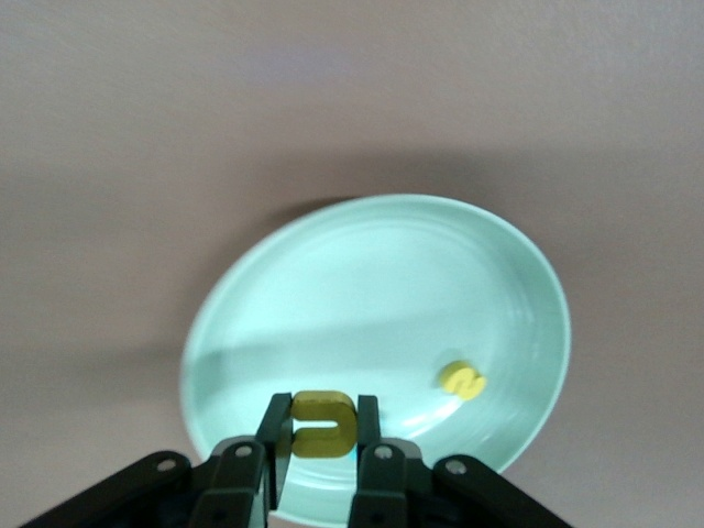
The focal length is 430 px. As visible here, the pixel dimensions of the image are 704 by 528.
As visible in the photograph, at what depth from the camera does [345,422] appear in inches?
5.73

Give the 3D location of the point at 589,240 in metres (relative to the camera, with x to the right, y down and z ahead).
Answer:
(0.131, -0.014, 0.237)

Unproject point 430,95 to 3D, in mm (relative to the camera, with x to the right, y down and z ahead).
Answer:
(35, -78, 194)

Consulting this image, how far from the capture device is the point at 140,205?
190mm

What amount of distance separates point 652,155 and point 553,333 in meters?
0.108

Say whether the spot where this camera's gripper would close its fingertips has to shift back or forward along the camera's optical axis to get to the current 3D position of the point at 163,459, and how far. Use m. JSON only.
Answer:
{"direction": "back", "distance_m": 0.053}

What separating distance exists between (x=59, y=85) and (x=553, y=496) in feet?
1.266

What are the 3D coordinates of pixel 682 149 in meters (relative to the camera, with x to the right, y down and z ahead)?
(0.176, -0.063, 0.226)

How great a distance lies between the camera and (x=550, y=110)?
0.677 ft

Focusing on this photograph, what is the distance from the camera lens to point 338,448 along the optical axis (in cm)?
14.6

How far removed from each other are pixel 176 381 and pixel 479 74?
8.45 inches

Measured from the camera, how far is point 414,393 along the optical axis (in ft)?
0.815

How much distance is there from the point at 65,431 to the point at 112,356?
0.176ft

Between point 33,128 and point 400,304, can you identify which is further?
point 400,304

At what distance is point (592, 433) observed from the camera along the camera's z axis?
29.3 centimetres

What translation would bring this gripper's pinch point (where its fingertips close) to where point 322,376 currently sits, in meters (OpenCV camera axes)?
(-0.007, 0.001, 0.069)

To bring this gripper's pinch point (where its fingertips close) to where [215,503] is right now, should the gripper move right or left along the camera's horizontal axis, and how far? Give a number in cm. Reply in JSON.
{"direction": "left", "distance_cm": 1.9}

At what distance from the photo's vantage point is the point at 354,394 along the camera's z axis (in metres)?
0.241

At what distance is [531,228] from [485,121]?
6.4 cm

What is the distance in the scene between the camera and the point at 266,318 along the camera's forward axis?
8.34 inches

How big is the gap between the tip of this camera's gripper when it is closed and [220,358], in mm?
72

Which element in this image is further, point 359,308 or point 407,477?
point 359,308

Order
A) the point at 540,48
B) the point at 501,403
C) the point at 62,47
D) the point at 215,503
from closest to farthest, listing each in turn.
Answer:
the point at 215,503 → the point at 62,47 → the point at 540,48 → the point at 501,403

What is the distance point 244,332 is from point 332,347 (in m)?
0.047

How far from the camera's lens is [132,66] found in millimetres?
171

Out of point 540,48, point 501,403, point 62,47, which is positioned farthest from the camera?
point 501,403

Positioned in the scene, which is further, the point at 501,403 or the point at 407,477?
the point at 501,403
